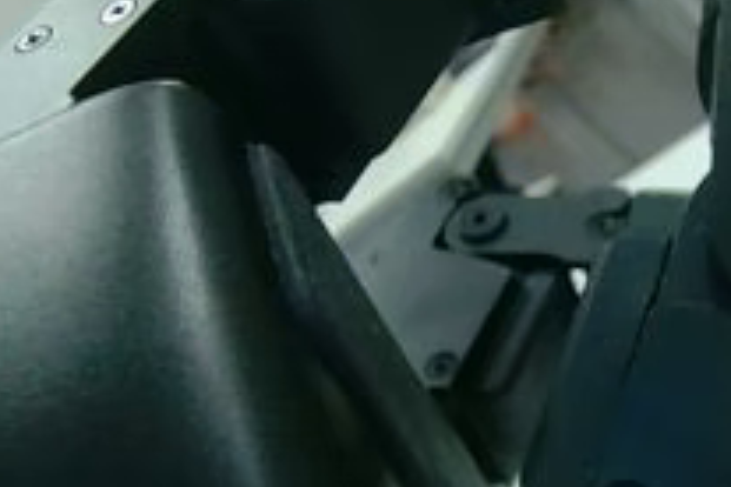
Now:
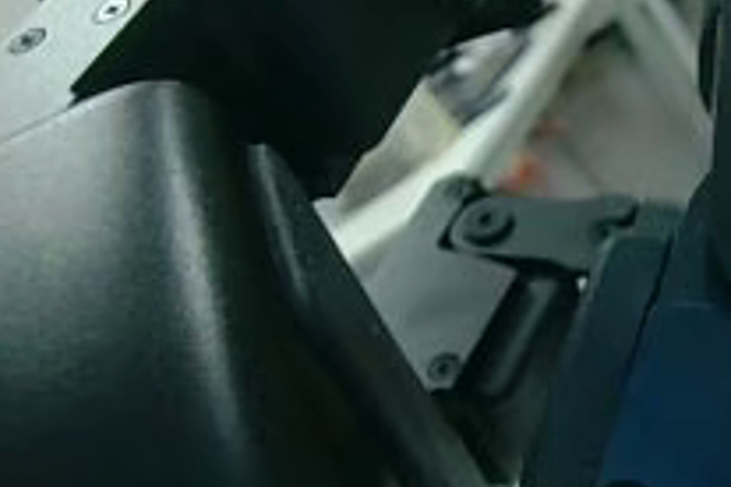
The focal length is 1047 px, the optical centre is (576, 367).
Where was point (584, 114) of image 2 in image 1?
[577, 57]
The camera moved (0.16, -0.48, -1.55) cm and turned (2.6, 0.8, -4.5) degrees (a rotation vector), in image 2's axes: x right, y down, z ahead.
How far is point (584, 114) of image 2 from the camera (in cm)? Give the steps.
In image 1: (577, 57)
Lens distortion: small
Corrected for the turn = (577, 57) rotated by (-2.6, -0.8, 4.5) degrees = (585, 108)
Parallax in y = 108 - 114 = -6 px, too small to triangulate
Depth ≈ 275.4 cm
